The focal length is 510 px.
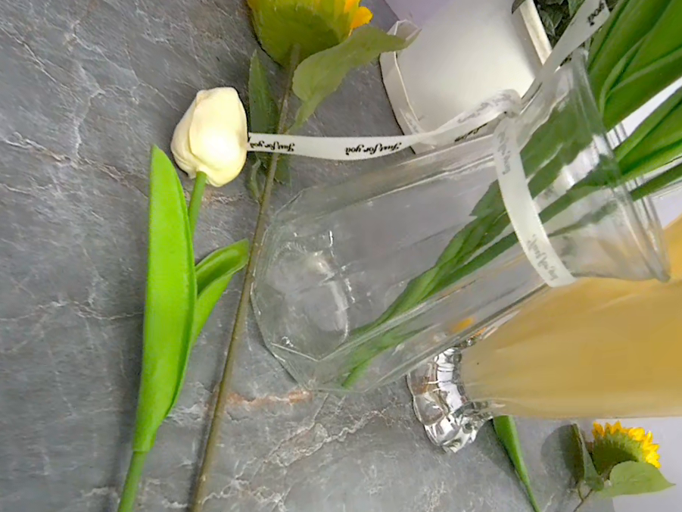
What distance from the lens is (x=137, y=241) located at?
0.231 m

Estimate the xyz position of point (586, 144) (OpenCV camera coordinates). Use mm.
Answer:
(83, -34, 175)

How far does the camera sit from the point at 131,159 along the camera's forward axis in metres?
0.245

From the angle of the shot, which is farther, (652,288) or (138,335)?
(652,288)

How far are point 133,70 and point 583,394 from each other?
0.990 feet

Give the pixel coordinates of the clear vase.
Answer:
(397, 267)

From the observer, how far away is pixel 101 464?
0.605 feet

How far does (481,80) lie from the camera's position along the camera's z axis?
45.5cm

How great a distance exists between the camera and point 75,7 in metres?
0.251

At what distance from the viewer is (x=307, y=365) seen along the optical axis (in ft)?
0.874

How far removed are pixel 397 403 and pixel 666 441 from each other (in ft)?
1.897

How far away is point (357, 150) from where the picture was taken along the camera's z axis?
9.07 inches

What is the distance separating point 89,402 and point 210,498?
0.065m

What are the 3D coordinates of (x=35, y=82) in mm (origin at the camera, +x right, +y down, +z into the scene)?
(-128, -67, 220)

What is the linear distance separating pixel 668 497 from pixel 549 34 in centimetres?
60.7

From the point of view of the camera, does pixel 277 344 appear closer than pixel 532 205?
No

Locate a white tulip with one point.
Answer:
(210, 134)

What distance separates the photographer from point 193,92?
0.963 feet

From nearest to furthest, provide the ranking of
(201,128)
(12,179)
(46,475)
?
1. (46,475)
2. (12,179)
3. (201,128)
